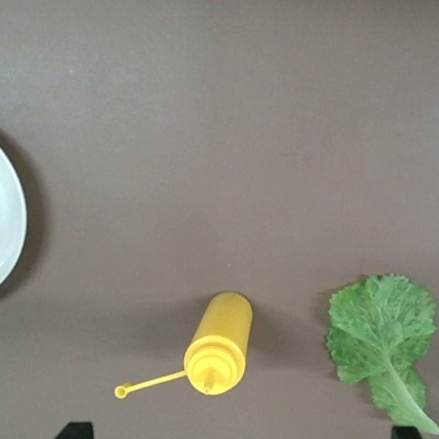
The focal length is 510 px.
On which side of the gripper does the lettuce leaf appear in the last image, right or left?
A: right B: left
A
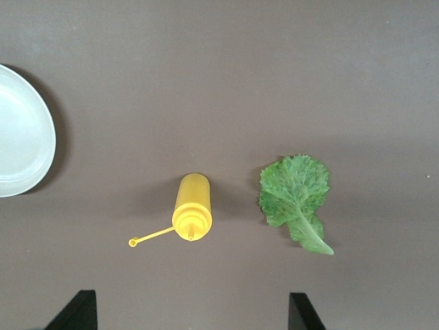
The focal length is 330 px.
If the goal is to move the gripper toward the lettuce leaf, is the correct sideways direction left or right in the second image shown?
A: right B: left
A
